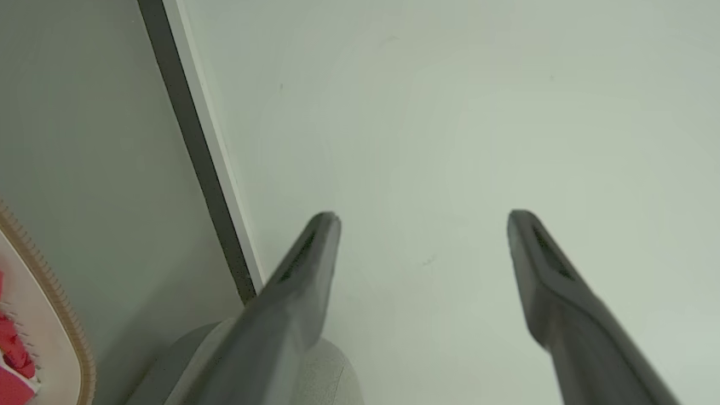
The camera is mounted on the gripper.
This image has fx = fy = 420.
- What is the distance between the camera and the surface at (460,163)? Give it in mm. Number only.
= 694
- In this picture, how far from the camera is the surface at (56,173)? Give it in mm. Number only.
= 555
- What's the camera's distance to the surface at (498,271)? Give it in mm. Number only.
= 811
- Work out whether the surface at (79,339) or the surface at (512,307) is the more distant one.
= surface at (512,307)
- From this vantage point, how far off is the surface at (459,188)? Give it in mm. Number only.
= 722
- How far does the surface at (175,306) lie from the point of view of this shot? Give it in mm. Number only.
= 795
